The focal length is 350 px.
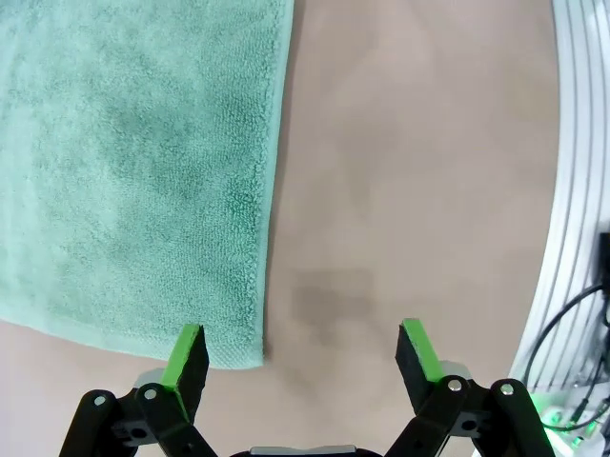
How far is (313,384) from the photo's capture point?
202mm

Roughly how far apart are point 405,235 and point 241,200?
0.301ft

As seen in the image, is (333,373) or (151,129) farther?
(333,373)

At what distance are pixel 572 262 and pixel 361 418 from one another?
0.32 m

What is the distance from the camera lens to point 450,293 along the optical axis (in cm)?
19.1

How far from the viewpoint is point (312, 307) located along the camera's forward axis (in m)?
0.19

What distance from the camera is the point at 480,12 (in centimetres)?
16.3

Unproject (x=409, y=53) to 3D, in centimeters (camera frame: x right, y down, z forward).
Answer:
(6.0, -10.2, 17.0)

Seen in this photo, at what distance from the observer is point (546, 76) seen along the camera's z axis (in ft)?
0.55

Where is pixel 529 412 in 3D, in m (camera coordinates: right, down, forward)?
(0.065, 0.051, 0.074)

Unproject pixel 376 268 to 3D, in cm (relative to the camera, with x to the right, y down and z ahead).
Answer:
(4.1, 1.9, 18.9)

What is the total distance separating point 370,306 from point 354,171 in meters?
0.08

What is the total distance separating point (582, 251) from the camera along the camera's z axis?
1.057 ft

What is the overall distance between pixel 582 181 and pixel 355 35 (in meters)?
0.34

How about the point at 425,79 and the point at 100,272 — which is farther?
the point at 100,272

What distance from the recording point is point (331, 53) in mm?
171

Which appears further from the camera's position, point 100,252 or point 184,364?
point 100,252

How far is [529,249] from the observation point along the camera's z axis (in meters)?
0.18

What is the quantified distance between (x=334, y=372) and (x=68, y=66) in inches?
10.39

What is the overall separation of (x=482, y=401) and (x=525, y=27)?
22.0cm

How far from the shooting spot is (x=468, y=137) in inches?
6.94
